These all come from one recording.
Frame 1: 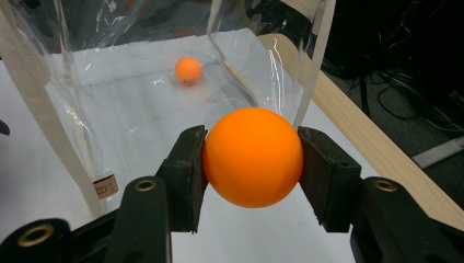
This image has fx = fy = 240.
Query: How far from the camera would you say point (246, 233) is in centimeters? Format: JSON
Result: {"estimate_cm": 25.1}
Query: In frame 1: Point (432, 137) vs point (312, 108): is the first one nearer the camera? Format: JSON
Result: {"estimate": false}
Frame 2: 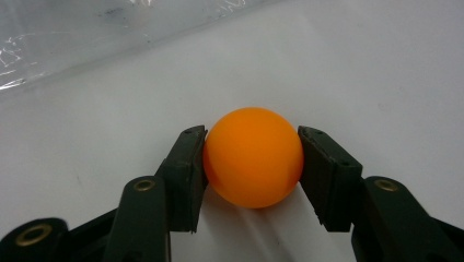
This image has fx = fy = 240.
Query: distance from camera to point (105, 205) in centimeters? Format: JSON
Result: {"estimate_cm": 10.1}
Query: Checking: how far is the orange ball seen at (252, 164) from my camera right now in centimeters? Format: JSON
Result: {"estimate_cm": 6.9}
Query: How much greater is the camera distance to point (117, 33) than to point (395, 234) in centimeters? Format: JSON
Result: {"estimate_cm": 8.9}
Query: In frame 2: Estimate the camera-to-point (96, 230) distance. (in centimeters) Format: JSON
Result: {"estimate_cm": 6.2}
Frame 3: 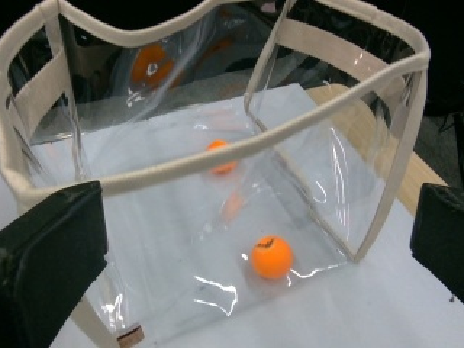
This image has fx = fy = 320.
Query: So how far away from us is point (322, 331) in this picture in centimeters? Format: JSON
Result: {"estimate_cm": 28.2}
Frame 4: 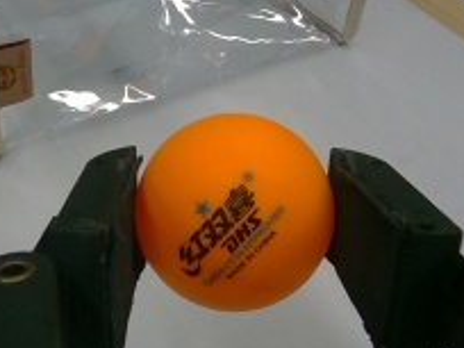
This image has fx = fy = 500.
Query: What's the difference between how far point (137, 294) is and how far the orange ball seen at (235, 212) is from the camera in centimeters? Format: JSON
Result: {"estimate_cm": 12.8}
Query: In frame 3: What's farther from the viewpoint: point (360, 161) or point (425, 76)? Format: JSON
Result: {"estimate": "point (360, 161)"}
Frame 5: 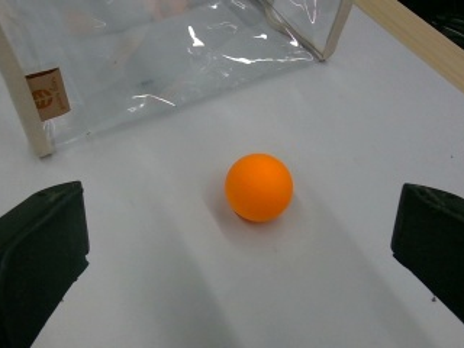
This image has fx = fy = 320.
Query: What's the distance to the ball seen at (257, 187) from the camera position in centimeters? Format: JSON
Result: {"estimate_cm": 17.2}
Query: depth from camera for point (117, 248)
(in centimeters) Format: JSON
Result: {"estimate_cm": 17.4}
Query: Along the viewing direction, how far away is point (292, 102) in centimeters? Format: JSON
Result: {"estimate_cm": 25.5}
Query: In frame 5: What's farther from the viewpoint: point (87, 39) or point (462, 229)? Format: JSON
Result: {"estimate": "point (87, 39)"}
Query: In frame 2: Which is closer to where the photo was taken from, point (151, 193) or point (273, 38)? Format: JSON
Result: {"estimate": "point (151, 193)"}
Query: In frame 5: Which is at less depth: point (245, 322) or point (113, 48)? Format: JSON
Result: {"estimate": "point (245, 322)"}
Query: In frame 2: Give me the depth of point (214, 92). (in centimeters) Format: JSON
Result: {"estimate_cm": 12.8}
